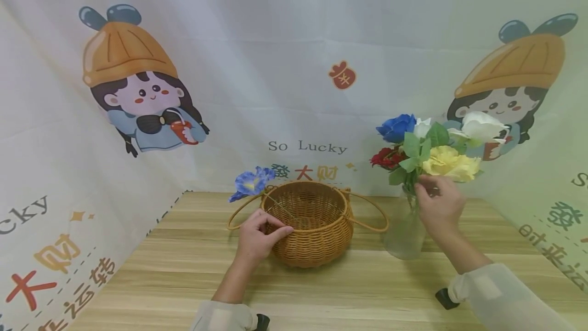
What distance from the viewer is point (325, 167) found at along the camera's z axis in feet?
2.295

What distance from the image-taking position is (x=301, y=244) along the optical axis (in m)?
0.473

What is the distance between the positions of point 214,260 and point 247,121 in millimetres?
390

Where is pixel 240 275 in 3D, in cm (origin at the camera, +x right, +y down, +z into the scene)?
(-10.5, 21.1, 40.7)

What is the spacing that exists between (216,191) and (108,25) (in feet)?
1.772

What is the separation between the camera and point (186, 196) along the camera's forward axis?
79.5 centimetres

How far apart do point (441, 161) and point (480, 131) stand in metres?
0.093

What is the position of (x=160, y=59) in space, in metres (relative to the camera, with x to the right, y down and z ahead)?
(-0.322, -0.267, 0.544)

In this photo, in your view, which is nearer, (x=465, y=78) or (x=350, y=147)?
(x=465, y=78)

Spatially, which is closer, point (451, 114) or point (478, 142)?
point (478, 142)

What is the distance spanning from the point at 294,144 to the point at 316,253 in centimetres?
31.2

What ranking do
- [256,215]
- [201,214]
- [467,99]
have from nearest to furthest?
[256,215] → [467,99] → [201,214]

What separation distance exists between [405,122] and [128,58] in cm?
59.7

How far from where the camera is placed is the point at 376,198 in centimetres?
63.2

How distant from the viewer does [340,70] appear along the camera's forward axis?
0.501 metres

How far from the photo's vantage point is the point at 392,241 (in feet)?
1.881

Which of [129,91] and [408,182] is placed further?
[129,91]

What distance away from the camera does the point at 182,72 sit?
55.2cm

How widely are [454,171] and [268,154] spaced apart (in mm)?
446

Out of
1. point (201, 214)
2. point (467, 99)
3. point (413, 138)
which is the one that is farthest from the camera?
point (201, 214)

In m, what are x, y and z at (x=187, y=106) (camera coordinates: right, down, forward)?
(-0.296, -0.169, 0.617)

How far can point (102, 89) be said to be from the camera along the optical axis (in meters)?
0.513

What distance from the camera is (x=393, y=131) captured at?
448mm
